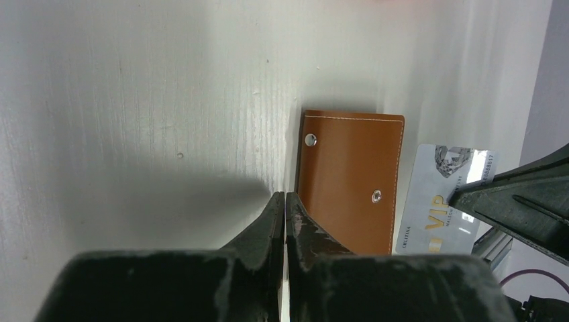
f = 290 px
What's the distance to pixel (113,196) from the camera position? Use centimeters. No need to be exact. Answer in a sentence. The distance from the camera to pixel (113,196) is 11 centimeters.
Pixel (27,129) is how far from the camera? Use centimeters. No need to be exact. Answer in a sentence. The distance between the lens and pixel (27,129) is 9 centimeters.
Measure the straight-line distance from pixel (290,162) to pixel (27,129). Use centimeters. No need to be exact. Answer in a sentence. Between pixel (290,162) and pixel (27,129), the distance is 11 centimeters.
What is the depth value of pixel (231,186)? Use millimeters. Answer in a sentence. Pixel (231,186) sits 138 millimeters from the camera.
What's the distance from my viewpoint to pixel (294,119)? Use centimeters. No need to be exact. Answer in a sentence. The estimated depth of pixel (294,119) from the camera is 16 centimeters.
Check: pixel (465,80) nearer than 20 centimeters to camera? no
